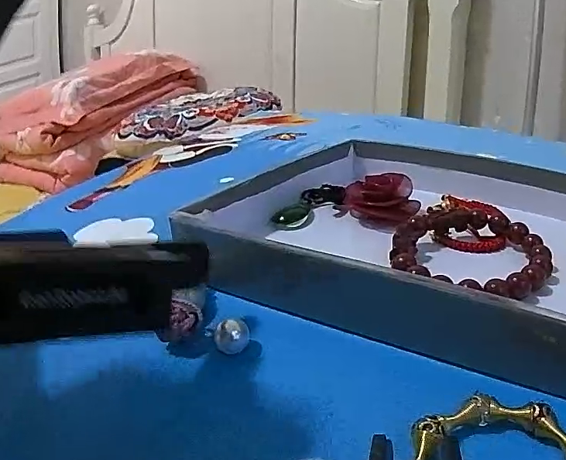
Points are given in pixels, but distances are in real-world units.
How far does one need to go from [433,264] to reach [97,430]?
16.4cm

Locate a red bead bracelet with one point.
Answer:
(474,255)

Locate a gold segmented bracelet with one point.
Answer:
(532, 418)

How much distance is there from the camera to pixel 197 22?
1399 millimetres

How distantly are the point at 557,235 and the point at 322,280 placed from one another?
0.154 m

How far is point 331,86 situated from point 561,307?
1077 mm

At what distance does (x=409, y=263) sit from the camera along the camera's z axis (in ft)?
0.670

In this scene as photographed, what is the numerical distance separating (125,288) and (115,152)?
3.275ft

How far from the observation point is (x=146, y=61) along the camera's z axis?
1319 millimetres

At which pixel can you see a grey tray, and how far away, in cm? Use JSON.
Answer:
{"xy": [563, 352], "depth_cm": 12.3}

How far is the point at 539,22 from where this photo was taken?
77.8 cm

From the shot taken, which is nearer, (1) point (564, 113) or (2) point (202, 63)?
(1) point (564, 113)

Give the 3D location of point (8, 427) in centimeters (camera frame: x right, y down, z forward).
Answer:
(-11.2, 6.5, 15.3)

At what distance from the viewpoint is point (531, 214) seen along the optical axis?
27.2 cm

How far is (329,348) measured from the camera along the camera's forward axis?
174 mm

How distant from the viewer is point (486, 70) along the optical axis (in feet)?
3.101

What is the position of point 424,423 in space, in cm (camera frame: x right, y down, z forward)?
(4.0, 5.5, 12.4)

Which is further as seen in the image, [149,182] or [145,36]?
[145,36]

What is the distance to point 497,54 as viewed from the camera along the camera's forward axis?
3.015ft

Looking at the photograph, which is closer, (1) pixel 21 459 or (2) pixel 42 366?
(1) pixel 21 459

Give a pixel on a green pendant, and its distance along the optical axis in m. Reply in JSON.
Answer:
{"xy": [292, 218], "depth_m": 0.280}
